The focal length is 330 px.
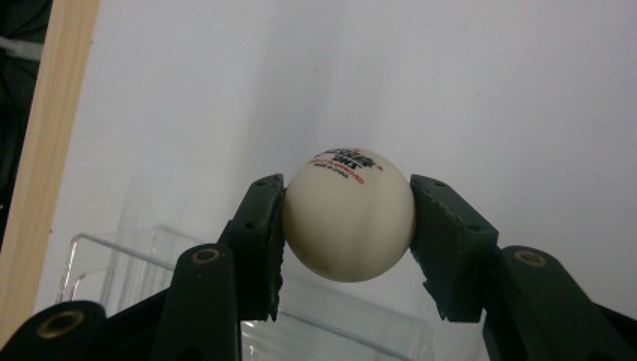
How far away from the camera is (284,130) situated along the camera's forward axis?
0.276m

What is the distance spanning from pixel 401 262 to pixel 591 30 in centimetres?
20.5

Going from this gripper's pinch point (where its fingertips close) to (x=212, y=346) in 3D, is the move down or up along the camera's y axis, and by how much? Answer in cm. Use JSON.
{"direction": "down", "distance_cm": 1.6}

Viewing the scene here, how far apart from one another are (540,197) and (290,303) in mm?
203

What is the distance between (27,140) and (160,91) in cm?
20.4

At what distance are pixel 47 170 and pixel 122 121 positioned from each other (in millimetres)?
124

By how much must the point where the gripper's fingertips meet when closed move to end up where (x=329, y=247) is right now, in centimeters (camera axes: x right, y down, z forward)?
(-0.7, 0.8, -3.9)

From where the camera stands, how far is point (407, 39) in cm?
25.0

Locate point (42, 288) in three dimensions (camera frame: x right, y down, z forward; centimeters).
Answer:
(-29.3, 11.4, 34.4)

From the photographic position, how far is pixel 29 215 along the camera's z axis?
36.8 cm

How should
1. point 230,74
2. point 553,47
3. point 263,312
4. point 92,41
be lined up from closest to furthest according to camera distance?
point 263,312, point 553,47, point 230,74, point 92,41

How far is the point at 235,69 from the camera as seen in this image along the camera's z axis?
28.9cm

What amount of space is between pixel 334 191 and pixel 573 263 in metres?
0.230

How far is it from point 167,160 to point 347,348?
0.229m

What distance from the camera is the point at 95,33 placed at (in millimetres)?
333

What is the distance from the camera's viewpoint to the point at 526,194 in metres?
0.227

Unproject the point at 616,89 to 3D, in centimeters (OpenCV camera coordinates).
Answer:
(19.7, -6.0, 21.4)

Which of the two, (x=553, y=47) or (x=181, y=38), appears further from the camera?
(x=181, y=38)

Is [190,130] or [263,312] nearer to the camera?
[263,312]

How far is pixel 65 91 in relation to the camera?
35.5 cm

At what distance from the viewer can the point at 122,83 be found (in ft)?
1.056

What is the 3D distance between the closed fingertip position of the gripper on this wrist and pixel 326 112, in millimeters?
165

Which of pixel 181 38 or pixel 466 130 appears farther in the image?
pixel 181 38

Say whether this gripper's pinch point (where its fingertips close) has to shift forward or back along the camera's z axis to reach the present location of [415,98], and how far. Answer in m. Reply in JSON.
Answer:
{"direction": "forward", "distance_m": 0.134}

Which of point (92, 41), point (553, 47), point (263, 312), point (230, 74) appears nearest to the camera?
point (263, 312)

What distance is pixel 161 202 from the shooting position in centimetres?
30.7

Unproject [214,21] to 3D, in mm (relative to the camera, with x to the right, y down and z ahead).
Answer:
(-95, -145, 296)
